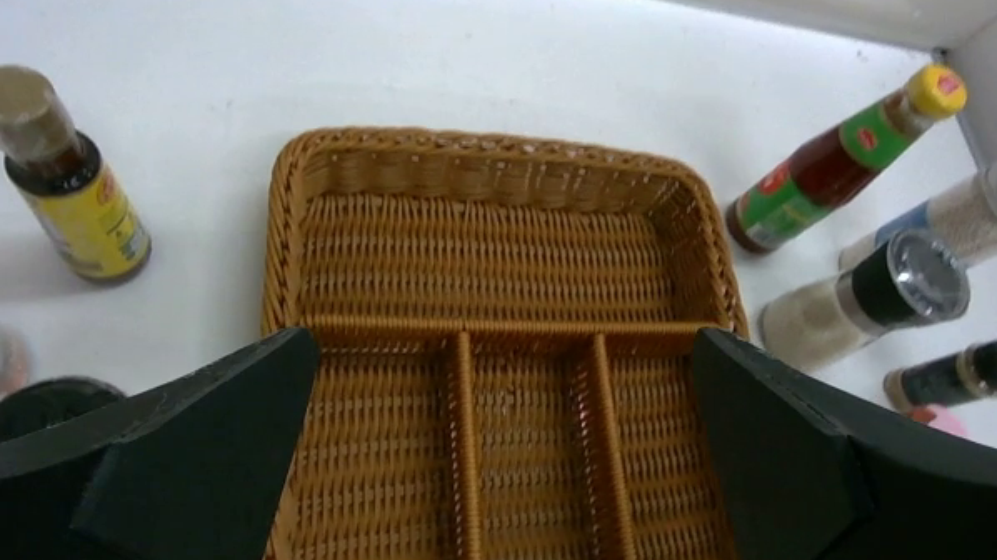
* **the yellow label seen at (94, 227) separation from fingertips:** 0.270 m
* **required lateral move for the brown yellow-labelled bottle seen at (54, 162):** left
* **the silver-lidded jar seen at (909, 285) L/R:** right
